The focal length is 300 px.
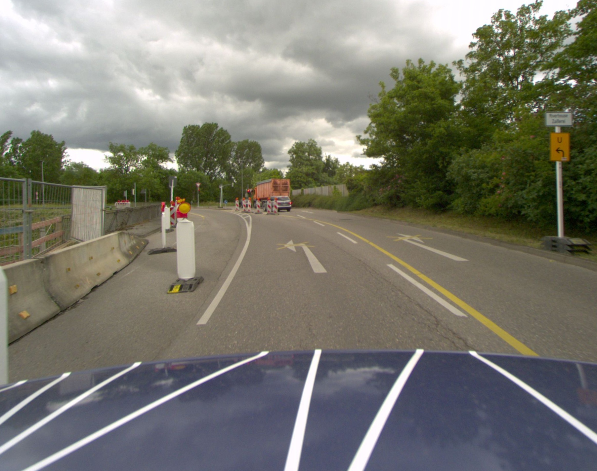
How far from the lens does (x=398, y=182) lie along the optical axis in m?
20.2

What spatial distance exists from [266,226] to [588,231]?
45.8ft

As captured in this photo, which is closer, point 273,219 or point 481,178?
point 481,178

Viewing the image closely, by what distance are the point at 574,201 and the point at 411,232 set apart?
20.0ft

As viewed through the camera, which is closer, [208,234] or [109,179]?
[208,234]

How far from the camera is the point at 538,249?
7.18m

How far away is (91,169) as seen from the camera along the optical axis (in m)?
60.1

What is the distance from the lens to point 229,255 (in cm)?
939

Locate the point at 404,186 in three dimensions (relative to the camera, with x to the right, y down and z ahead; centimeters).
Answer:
(651, -301, 1779)

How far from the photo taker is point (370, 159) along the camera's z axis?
64.6ft

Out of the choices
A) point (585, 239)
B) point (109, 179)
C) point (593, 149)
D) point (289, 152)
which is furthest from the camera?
point (109, 179)

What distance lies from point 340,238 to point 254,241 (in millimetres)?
3398

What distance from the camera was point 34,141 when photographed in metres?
74.5

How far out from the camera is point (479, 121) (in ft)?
45.0

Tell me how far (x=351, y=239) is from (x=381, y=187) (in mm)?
11624

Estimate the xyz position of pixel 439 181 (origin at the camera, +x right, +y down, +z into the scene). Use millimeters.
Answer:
(7374, -2791, 14986)

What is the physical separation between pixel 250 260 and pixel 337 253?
2487mm

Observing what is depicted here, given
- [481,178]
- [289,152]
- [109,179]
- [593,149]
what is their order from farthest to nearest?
1. [109,179]
2. [289,152]
3. [481,178]
4. [593,149]

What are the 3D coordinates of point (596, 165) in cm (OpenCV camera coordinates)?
(687, -160, 632)

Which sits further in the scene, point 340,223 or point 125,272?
point 340,223

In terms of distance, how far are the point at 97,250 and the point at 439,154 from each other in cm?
1355

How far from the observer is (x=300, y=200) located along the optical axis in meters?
39.2

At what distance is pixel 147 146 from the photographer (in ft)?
265
